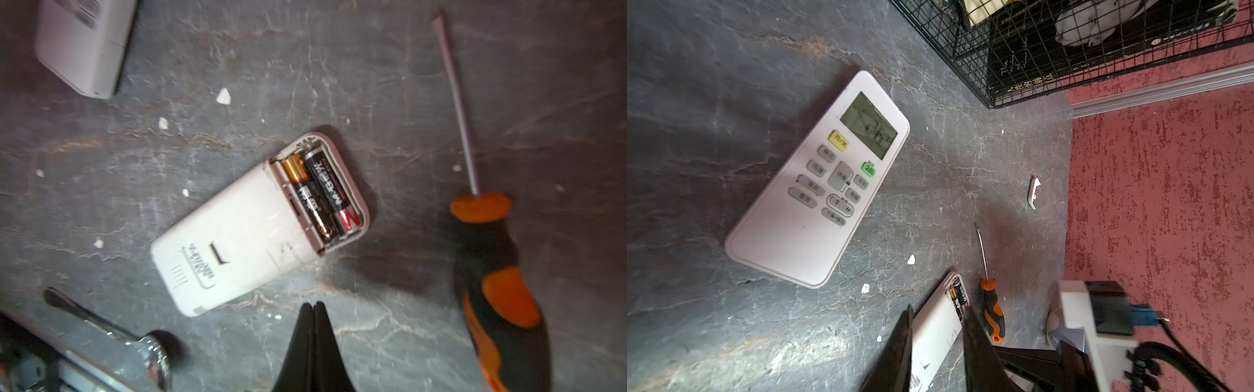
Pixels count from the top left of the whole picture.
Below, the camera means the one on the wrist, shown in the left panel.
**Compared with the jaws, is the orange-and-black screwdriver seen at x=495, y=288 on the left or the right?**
right

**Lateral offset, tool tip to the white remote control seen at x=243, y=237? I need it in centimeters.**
left 3 centimeters

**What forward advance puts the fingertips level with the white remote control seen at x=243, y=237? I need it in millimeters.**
34 millimeters

